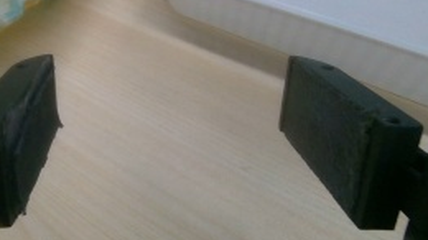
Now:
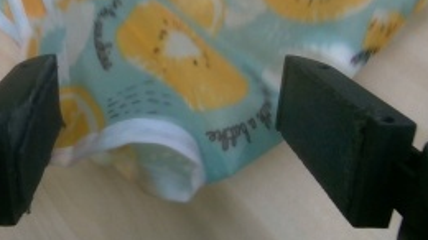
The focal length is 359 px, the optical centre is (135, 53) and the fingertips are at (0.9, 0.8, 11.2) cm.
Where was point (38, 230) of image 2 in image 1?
out of view
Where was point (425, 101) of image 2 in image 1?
[121, 5]
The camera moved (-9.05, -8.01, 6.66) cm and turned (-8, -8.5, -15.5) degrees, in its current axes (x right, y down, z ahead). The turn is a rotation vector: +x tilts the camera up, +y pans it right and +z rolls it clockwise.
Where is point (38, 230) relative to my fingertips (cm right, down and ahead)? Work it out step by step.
Match in image 1: out of view, so can't triangulate
Estimated depth ≈ 14.6 cm
Right of the camera = (x - centre x) * depth / focal length = (38 - 135) * 14.6 / 359 = -3.9 cm
Down from the camera = (y - centre y) * depth / focal length = (230 - 53) * 14.6 / 359 = 7.2 cm
Offset = (right, down, depth) - fingertips = (-3.9, 7.2, 14.6) - (0.9, 0.8, 11.2) = (-4.8, 6.4, 3.4) cm
Between the fingers? no
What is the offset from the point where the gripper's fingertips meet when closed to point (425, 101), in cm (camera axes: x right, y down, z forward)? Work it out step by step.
Match in image 1: (121, 5)
Lens distortion: small
Corrected for the turn = (121, 5) rotated by (8, 8.5, 15.5) degrees = (195, -42)
Parallax in x = 195 - 425 = -230 px
Pixels from centre = 195 - 135 = 60 px
Depth = (focal length * move right - pixels from centre * move ahead) / parallax = (359 * (-9.05) - 60 * 6.66) / (-230) = (-3248.95 - 399.6) / (-230) = -3648.55 / (-230) = 15.9 cm
Right of the camera ≈ 13.0 cm
Down from the camera ≈ 2.1 cm
Offset = (right, down, depth) - fingertips = (13.0, 2.1, 15.9) - (0.9, 0.8, 11.2) = (12.1, 1.3, 4.7) cm
Between the fingers? no
